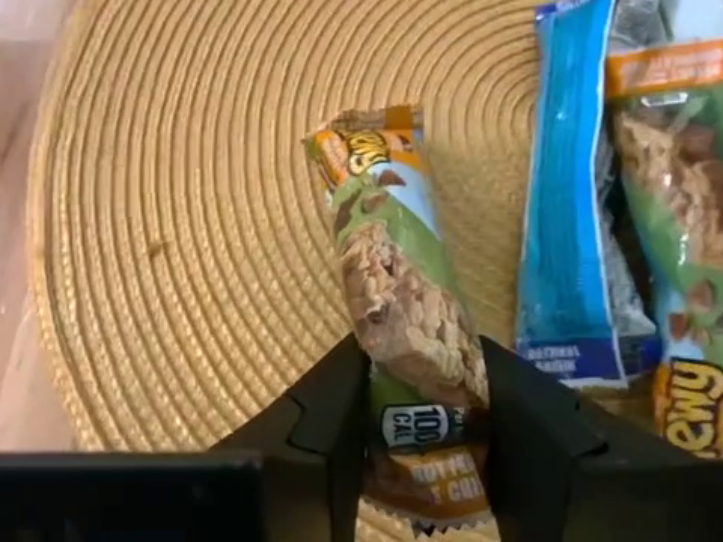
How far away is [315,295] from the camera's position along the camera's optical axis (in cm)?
15.7

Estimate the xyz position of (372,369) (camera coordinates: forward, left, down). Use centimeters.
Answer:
(9.1, -0.2, 1.8)

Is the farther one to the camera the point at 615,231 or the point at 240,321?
the point at 240,321

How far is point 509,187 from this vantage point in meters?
0.164

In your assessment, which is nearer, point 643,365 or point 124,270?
point 643,365

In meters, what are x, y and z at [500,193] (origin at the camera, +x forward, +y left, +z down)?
(0.164, -0.047, -0.026)

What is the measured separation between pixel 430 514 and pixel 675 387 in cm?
7.3

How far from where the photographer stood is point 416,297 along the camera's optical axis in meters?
0.096

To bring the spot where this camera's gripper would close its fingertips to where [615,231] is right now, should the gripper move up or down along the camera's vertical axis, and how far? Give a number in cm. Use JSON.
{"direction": "up", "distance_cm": 3.2}

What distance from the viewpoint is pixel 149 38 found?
0.611ft

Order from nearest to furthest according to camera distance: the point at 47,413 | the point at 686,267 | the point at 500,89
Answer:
1. the point at 686,267
2. the point at 47,413
3. the point at 500,89

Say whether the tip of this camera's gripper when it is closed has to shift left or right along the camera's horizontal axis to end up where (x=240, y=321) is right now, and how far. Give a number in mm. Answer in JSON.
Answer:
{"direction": "left", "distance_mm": 53}

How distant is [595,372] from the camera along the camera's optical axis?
0.426 feet

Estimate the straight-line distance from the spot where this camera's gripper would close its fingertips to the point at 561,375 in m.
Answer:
0.050

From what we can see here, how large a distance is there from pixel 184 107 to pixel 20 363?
101 millimetres

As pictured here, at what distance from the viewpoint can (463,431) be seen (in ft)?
0.285

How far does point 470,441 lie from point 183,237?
11.8 cm

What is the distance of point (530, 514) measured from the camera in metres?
0.069

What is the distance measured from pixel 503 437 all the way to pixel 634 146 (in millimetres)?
97

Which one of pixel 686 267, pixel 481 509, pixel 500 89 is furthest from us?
pixel 500 89

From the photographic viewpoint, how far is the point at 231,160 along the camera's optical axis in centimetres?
17.2

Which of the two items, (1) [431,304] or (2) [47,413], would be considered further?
(2) [47,413]

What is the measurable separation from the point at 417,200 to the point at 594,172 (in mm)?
56

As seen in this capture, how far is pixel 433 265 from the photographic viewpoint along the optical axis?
103 mm

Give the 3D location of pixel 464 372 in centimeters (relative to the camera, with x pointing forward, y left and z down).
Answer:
(8.8, -1.9, 1.9)

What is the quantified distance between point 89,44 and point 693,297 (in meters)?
0.217

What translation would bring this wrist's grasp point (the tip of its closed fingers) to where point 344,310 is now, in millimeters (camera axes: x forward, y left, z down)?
(47, 20, -7)
